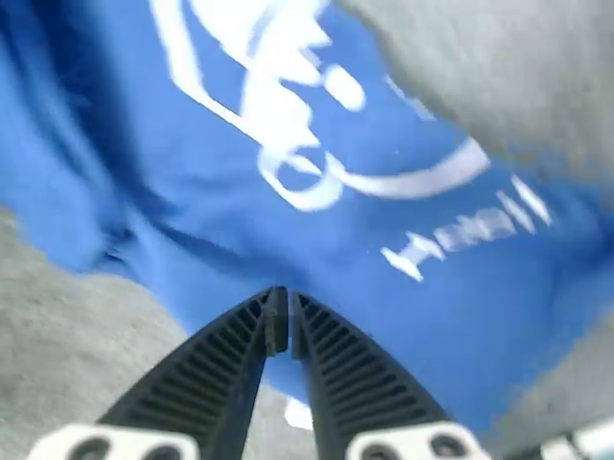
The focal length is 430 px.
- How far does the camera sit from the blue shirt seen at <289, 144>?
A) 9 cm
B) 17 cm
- B
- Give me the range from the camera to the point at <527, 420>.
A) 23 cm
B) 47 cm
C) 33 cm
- A
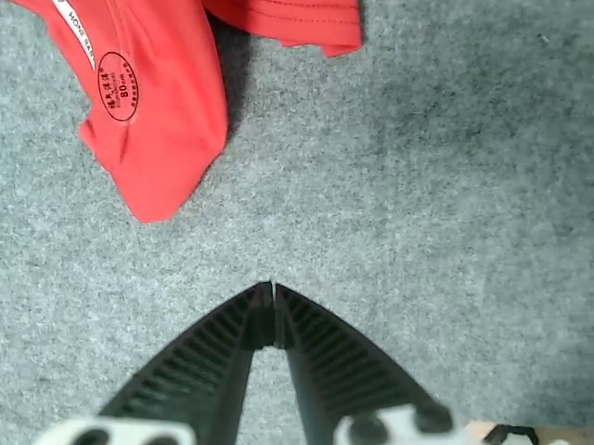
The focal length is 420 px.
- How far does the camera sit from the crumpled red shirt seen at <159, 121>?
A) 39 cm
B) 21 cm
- B
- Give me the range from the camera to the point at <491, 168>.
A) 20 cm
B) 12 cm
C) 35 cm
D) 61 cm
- A
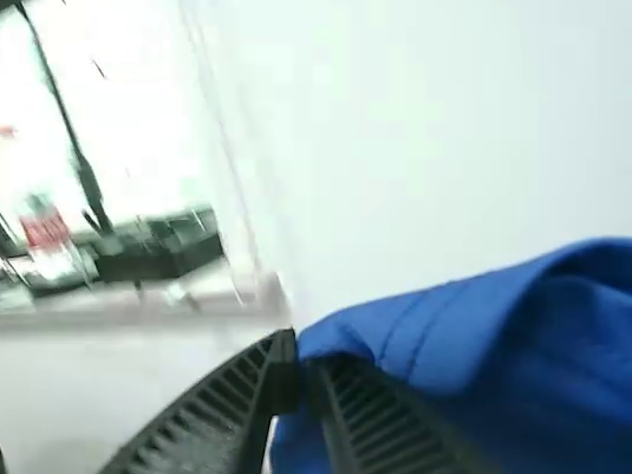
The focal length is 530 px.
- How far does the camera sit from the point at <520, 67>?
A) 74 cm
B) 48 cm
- B
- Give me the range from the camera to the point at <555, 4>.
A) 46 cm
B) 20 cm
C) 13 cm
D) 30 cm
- A
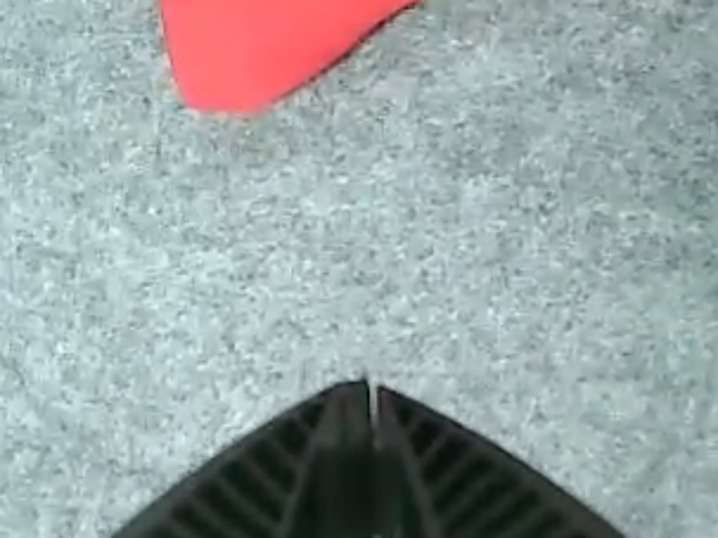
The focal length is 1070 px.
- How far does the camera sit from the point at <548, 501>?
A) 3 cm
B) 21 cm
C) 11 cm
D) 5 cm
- C
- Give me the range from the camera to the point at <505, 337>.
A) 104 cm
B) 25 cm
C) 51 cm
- B
